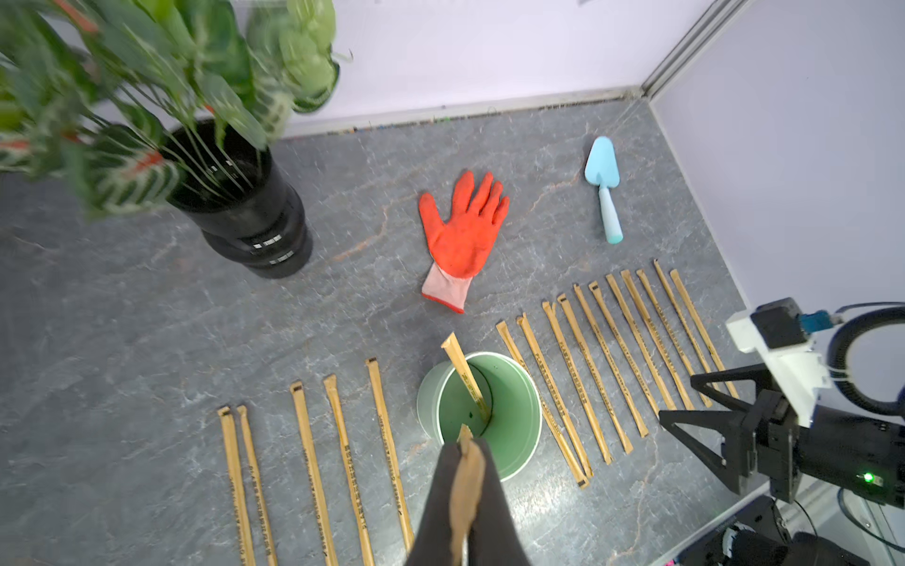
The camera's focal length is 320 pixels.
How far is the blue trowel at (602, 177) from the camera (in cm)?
60.0
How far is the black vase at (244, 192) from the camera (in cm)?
30.0
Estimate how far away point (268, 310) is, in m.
0.42
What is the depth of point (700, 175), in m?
0.64
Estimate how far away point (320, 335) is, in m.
0.42
